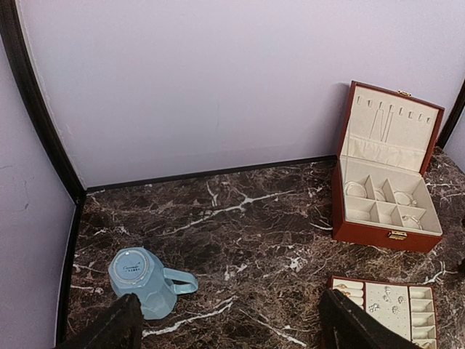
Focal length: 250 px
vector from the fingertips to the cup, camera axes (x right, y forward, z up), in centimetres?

(-10.3, 17.5, -7.0)

